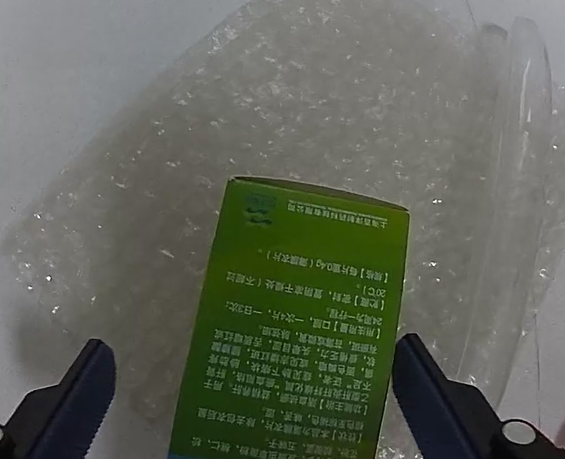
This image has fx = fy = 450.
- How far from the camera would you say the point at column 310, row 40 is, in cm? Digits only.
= 19.0
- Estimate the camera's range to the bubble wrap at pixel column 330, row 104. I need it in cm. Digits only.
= 18.0
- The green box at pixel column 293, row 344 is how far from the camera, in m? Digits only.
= 0.098
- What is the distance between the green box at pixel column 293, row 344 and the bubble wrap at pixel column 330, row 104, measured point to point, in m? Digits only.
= 0.113
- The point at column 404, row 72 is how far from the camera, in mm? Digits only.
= 190
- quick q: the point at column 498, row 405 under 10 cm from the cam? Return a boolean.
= false
